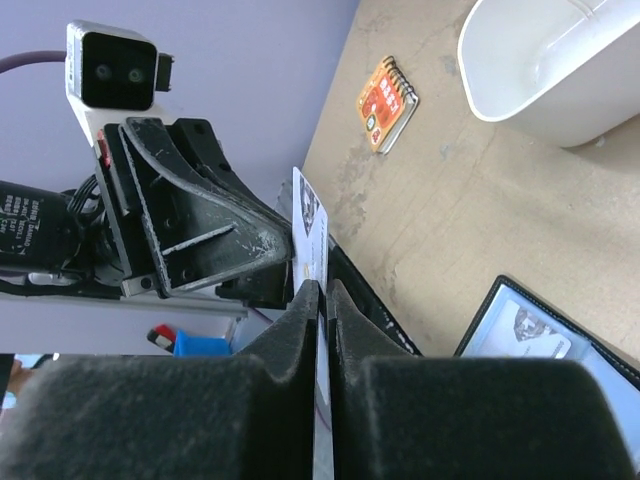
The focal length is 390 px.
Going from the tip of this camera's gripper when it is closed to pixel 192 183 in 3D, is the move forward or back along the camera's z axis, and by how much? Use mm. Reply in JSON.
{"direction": "forward", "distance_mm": 45}

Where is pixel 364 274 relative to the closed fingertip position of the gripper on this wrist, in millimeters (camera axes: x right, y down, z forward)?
(49, 21, 347)

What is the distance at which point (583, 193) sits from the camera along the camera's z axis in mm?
269

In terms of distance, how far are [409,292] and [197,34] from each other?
49.7 centimetres

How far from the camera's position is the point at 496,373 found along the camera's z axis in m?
0.03

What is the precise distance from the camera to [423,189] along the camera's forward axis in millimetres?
418

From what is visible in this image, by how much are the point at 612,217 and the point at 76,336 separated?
3.590ft

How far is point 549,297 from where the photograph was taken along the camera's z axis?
0.28 meters

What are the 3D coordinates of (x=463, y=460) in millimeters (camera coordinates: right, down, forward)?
(10, 16, 29)

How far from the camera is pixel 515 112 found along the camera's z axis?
0.761ft

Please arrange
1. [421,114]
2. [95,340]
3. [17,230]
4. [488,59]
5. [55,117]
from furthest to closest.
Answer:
[95,340] → [55,117] → [421,114] → [488,59] → [17,230]

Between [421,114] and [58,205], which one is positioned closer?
[58,205]

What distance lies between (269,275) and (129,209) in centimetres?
26.4

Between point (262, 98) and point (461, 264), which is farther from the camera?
point (262, 98)

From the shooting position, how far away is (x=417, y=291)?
1.328 feet

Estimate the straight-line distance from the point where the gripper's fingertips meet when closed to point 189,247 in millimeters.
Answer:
93

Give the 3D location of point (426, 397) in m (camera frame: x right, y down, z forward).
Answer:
(0.008, 0.013, 0.032)

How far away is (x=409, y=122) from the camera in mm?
456

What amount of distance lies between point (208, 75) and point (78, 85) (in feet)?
1.47

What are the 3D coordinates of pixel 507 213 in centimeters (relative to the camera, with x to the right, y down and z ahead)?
(14.9, -2.6, 32.2)

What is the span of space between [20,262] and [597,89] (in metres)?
0.36

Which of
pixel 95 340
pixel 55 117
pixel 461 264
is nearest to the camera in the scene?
pixel 461 264

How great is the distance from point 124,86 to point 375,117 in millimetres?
336

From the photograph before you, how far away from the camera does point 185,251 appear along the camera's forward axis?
0.691ft

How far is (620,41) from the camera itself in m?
0.19

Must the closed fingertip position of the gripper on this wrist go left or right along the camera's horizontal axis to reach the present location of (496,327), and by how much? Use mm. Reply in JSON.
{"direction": "right", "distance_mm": 132}

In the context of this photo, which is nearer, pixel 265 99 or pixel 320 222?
pixel 320 222
